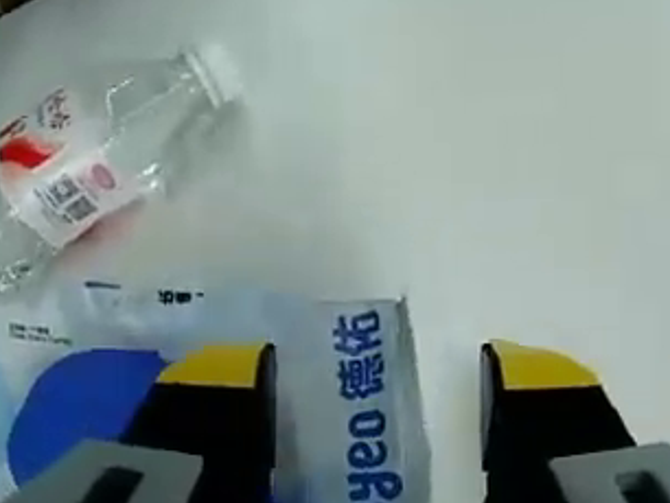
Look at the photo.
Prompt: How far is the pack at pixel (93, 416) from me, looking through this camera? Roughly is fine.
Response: 146 mm

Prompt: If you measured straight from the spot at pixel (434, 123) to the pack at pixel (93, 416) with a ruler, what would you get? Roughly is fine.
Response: 183 mm

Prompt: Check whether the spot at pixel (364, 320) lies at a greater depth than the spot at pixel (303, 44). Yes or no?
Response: No

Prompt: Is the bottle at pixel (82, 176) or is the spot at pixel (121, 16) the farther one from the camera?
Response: The spot at pixel (121, 16)

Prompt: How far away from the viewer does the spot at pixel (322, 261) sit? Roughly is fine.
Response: 172 mm

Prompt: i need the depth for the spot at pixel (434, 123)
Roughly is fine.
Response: 191 mm

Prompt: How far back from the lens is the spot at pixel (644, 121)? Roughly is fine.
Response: 171 mm

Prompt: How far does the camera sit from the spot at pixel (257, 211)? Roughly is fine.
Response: 187 mm

